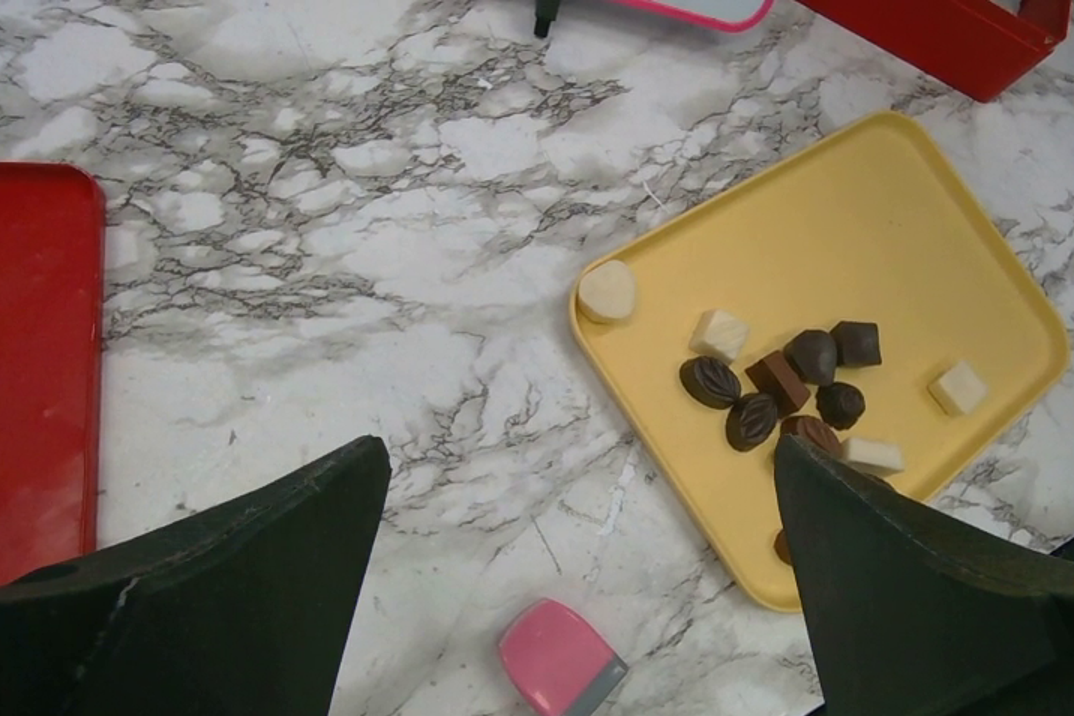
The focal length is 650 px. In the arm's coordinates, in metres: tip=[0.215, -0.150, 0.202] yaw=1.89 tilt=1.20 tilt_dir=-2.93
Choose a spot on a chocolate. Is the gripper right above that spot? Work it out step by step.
Chocolate: at (708, 379)
Going straight down, the gripper lands at: (493, 519)
Gap right in the image ≈ 0.112 m
Gap up in the image ≈ 0.076 m
Image right, in the arm's axes = (cos(yaw), sin(yaw)) = (cos(1.89), sin(1.89)) = (-0.314, 0.949)
Image up, in the arm's axes = (-sin(yaw), cos(yaw)) = (-0.949, -0.314)
Move = gap right × image right + gap up × image up = 0.112 × (-0.314, 0.949) + 0.076 × (-0.949, -0.314) = (-0.107, 0.082) m
Target = tip + move = (0.215, -0.150) + (-0.107, 0.082) = (0.108, -0.068) m
Length of the move = √((-0.107)² + 0.082²) = 0.135 m
Lined up (within 0.02 m)? 0.135 ≥ 0.02, so no
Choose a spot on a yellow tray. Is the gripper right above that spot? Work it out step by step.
Yellow tray: at (854, 236)
Going straight down, the gripper lands at: (493, 519)
Gap right in the image ≈ 0.226 m
Gap up in the image ≈ 0.184 m
Image right, in the arm's axes = (cos(yaw), sin(yaw)) = (cos(1.89), sin(1.89)) = (-0.314, 0.949)
Image up, in the arm's axes = (-sin(yaw), cos(yaw)) = (-0.949, -0.314)
Move = gap right × image right + gap up × image up = 0.226 × (-0.314, 0.949) + 0.184 × (-0.949, -0.314) = (-0.246, 0.157) m
Target = tip + move = (0.215, -0.150) + (-0.246, 0.157) = (-0.031, 0.007) m
Length of the move = √((-0.246)² + 0.157²) = 0.292 m
Lined up (within 0.02 m)? 0.292 ≥ 0.02, so no
